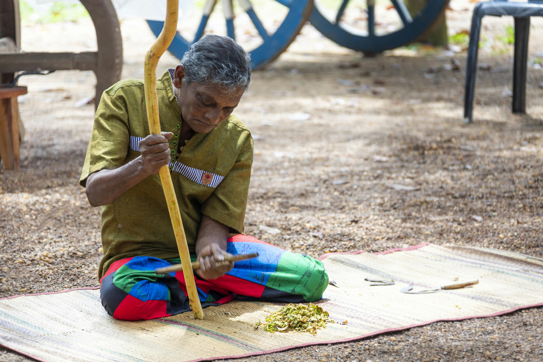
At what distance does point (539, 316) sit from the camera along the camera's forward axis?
4000 millimetres

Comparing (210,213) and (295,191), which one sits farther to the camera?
(295,191)

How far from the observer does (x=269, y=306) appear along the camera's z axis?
13.7 ft

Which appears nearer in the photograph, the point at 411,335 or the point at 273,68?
the point at 411,335

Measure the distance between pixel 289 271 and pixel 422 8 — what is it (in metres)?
10.2

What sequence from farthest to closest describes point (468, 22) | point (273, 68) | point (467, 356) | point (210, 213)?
point (468, 22), point (273, 68), point (210, 213), point (467, 356)

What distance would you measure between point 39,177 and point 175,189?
306cm

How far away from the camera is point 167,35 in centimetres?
316

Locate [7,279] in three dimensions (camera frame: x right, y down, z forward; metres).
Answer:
(-1.04, 0.38, 4.49)

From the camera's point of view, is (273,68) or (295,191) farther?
(273,68)

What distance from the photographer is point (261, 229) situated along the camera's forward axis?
578cm

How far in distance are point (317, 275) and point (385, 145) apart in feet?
14.4

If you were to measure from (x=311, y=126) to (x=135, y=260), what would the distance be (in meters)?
5.75

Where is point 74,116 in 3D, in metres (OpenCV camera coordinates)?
(-1.70, -0.56, 9.84)

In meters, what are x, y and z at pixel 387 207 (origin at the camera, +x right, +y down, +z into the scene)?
(0.64, 0.15, 6.31)

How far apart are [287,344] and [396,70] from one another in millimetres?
9741

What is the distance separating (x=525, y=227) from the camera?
5.62m

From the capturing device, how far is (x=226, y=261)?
3.49m

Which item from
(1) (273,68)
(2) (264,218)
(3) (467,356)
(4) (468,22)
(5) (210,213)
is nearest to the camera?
(3) (467,356)

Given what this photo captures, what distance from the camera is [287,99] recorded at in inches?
441

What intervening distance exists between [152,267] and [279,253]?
0.52 metres

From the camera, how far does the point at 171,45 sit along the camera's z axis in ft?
42.0

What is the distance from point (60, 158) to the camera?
7676mm
